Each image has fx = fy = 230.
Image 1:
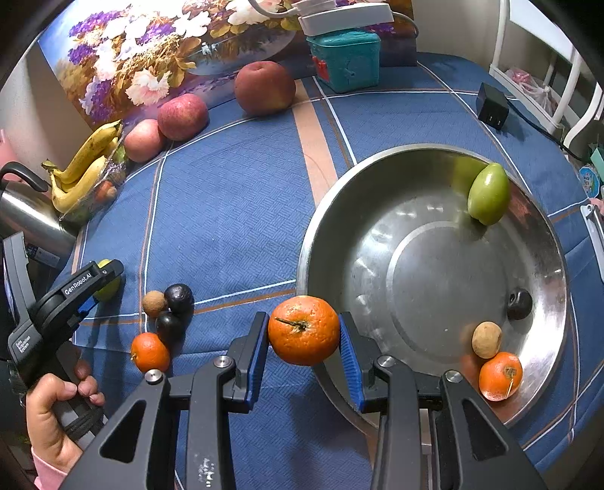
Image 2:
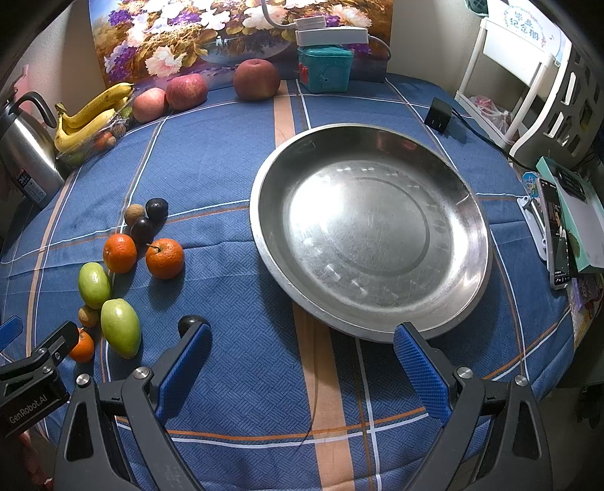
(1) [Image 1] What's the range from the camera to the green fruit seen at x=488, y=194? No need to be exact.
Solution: Close to 13 centimeters.
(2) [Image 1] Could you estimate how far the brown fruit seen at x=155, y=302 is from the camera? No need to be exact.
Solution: The brown fruit seen at x=155, y=302 sits about 18 centimeters away.
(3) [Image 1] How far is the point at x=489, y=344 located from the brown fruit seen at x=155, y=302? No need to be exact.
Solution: Approximately 27 centimeters.
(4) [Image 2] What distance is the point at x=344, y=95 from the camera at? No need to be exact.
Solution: Around 31 centimeters.
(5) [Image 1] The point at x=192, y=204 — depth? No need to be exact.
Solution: Its depth is about 23 centimeters.
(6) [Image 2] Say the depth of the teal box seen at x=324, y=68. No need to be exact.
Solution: It's about 27 centimeters away.
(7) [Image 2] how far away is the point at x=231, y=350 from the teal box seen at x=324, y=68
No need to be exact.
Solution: Estimated: 40 centimeters.
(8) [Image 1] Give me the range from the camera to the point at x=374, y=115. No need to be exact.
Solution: The depth is 22 centimeters.
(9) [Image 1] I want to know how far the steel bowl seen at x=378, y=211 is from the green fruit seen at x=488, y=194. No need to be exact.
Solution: It comes to 10 centimeters.
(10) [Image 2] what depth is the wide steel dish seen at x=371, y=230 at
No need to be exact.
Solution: It's roughly 21 centimeters from the lens.
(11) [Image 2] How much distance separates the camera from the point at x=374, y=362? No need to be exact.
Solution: 16 centimeters, roughly.
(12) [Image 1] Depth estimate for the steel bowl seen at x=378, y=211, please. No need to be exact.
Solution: Somewhere near 18 centimeters.
